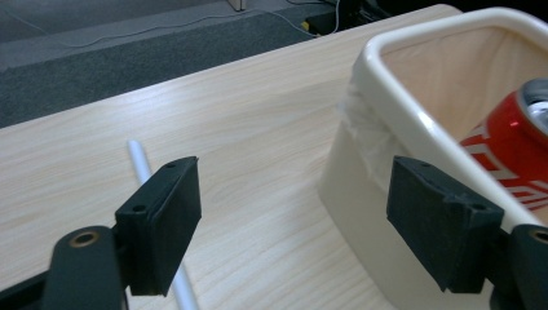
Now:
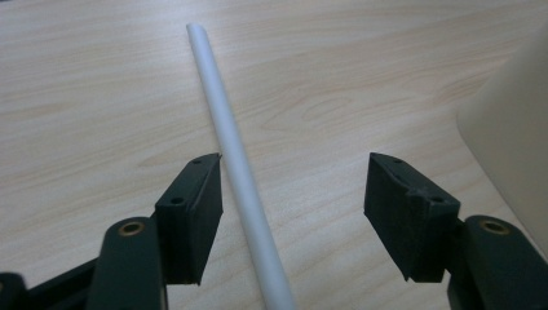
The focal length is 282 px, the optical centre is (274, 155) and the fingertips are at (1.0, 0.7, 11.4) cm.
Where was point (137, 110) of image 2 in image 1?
[93, 211]
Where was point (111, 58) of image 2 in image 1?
[71, 172]
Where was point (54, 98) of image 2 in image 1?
[28, 210]
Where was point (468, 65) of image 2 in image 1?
[327, 145]
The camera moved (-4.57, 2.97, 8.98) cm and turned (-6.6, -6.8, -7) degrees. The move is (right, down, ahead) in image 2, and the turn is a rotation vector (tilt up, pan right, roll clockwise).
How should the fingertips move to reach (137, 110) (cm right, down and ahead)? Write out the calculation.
Match in image 1: (93, 211)
Lens distortion: small
Corrected for the turn = (93, 211) rotated by (6.6, 6.8, 7) degrees = (136, 157)
Parallax in y = 157 − 110 = 47 px
Pixels from centre = 157 − 155 = 2 px
Depth = (focal length × move down − pixels from centre × move ahead) / parallax = (282 × 2.97 − 2 × 8.98) / 47 = (837.54 − 17.96) / 47 = 819.58 / 47 = 17.4 cm
Right of the camera = (x − centre x) × depth / focal length = (137 − 274) × 17.4 / 282 = -8.5 cm
Down from the camera = (y − centre y) × depth / focal length = (110 − 155) × 17.4 / 282 = -2.8 cm
From the fingertips = (right, down, depth) − fingertips = (-8.5, -2.8, 17.4) − (1.0, 0.7, 11.4) = (-9.5, -3.5, 6.0) cm
Between the fingers? no
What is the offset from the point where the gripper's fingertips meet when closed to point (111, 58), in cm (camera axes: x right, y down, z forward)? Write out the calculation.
Match in image 1: (71, 172)
Lens distortion: small
Corrected for the turn = (71, 172) rotated by (6.6, 6.8, 7) degrees = (119, 118)
Parallax in y = 118 − 58 = 60 px
Pixels from centre = 118 − 155 = -37 px
Depth = (focal length × move down − pixels from centre × move ahead) / parallax = (282 × 2.97 − (-37) × 8.98) / 60 = (837.54 − (-332.26)) / 60 = 1169.8 / 60 = 19.5 cm
Right of the camera ≈ -11.4 cm
Down from the camera ≈ -6.8 cm
From the fingertips = (right, down, depth) − fingertips = (-11.4, -6.8, 19.5) − (1.0, 0.7, 11.4) = (-12.4, -7.5, 8.1) cm
Between the fingers? no
